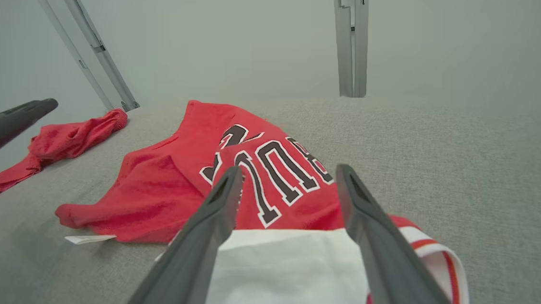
Next: depth of point (525, 222) minus depth of point (165, 262). Answer: 0.087 metres.
Roughly how far is the garment at pixel (270, 183) from point (273, 166) in the actual scene? Answer: 0.016 metres.
Say the depth of the garment at pixel (270, 183). Answer: 0.166 metres.
Looking at this photo, what's the depth of point (37, 61)? Answer: 0.847 metres.
